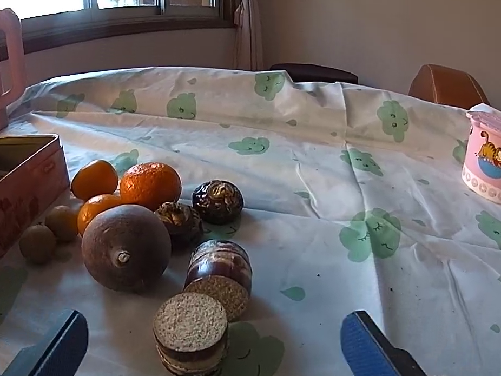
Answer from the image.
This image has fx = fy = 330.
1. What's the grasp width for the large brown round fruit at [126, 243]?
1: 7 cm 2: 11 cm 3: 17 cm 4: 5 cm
4
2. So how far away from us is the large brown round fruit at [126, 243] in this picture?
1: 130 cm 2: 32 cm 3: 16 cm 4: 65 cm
3
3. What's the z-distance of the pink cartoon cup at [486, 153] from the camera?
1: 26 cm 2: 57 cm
1
